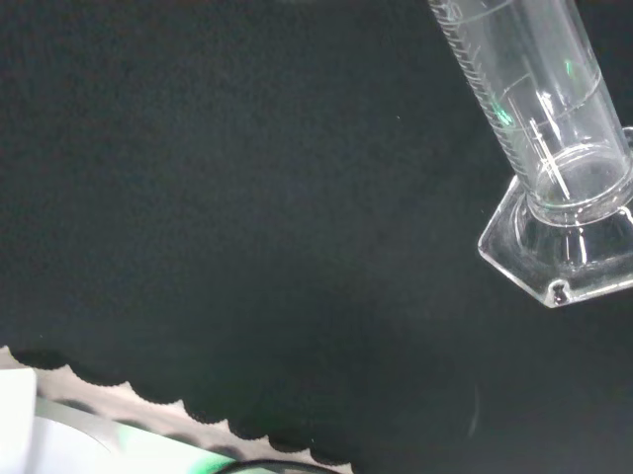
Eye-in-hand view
Query: how far away is the surface at (195, 159) from the camera in this shot
Use meters.
Result: 0.311
Query: how far away is the surface at (314, 60) from the camera in this shot
Use meters.
Result: 0.290
Query: how far away is the surface at (469, 332) from the camera in this shot
Use meters.
Result: 0.394
Query: how far away is the surface at (597, 353) from the camera in this shot
Use meters.
Result: 0.415
Query: how far away is the surface at (586, 457) from the camera in this shot
Use meters.
Result: 0.475
